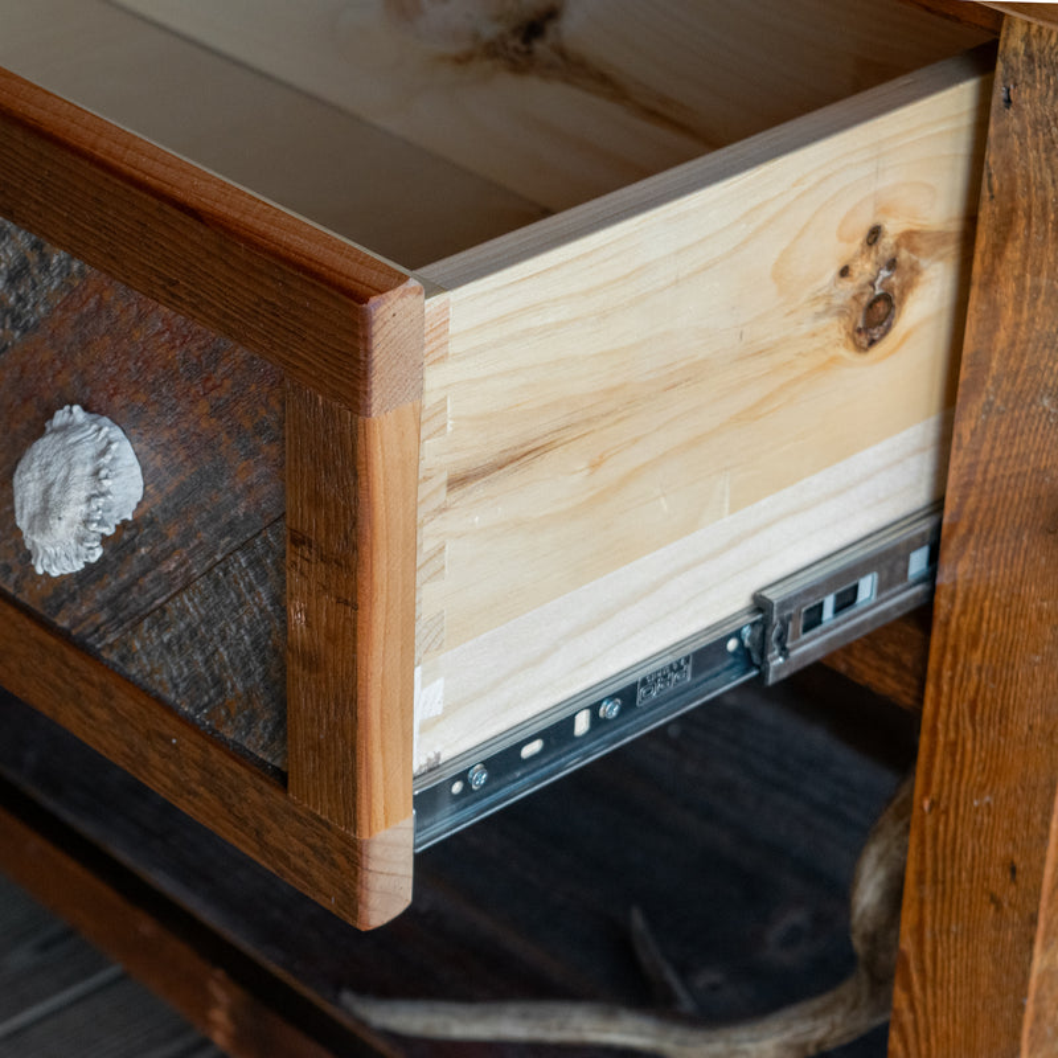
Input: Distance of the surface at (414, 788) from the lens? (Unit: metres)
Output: 1.11
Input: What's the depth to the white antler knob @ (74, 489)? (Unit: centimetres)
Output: 113
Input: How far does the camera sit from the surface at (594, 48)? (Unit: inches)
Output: 62
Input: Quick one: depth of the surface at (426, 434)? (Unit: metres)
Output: 1.04
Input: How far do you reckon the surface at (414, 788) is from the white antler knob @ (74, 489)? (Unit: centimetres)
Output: 19
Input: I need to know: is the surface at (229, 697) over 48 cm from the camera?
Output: yes
